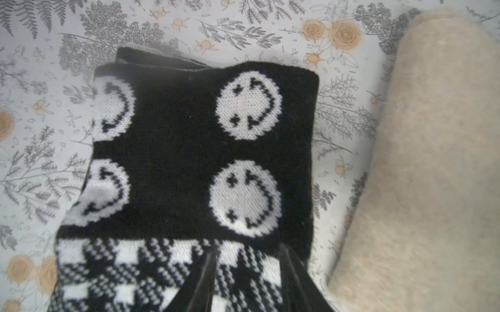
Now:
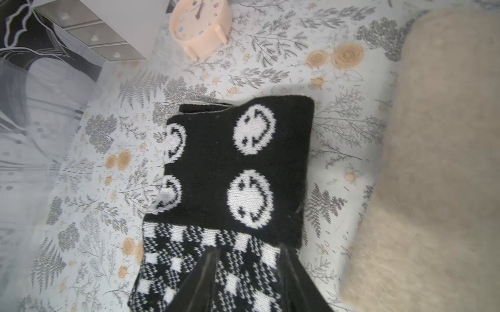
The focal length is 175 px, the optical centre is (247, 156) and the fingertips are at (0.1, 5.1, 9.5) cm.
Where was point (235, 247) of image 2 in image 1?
[221, 261]
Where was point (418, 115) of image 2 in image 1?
[417, 114]
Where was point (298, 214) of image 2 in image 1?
[311, 218]
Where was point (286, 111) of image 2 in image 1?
[295, 88]
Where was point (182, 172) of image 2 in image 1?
[129, 156]
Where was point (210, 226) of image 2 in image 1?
[182, 236]
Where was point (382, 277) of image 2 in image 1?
[381, 275]
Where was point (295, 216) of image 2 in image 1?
[308, 222]
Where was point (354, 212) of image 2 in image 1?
[342, 205]
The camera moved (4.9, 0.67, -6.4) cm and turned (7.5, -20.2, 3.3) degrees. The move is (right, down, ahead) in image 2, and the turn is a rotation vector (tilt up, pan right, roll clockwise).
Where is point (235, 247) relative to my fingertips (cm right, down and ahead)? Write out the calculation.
In image 1: (221, 261)
Lens distortion: small
Without the rotation = (221, 261) rotated by (-7.5, 20.2, -3.3) degrees = (292, 297)
Disparity in x = 292 - 235 = 57 px
Pixels from centre = 292 - 247 = 45 px
Depth = (focal length * move right - pixels from centre * move ahead) / disparity = (175 * 4.9 - 45 * (-6.4)) / 57 = (857.5 - (-288)) / 57 = 1145.5 / 57 = 20.1 cm
Right of the camera ≈ -1.4 cm
Down from the camera ≈ 9.8 cm
Offset = (right, down, depth) - fingertips = (-1.4, 9.8, 20.1) - (0.1, 5.1, 9.5) = (-1.5, 4.7, 10.6) cm
Would closing now pinch that exact spot? no
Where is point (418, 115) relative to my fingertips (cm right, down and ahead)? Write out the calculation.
In image 1: (417, 114)
Lens distortion: small
Without the rotation = (417, 114) rotated by (-7.5, 20.2, -3.3) degrees = (593, 102)
Disparity in x = 593 - 418 = 175 px
Pixels from centre = 593 - 247 = 346 px
Depth = (focal length * move right - pixels from centre * move ahead) / disparity = (175 * 4.9 - 346 * (-6.4)) / 175 = (857.5 - (-2214.4)) / 175 = 3071.9 / 175 = 17.6 cm
Right of the camera ≈ 17.2 cm
Down from the camera ≈ -3.8 cm
Offset = (right, down, depth) - fingertips = (17.2, -3.8, 17.6) - (0.1, 5.1, 9.5) = (17.1, -8.9, 8.1) cm
Would closing now pinch that exact spot? no
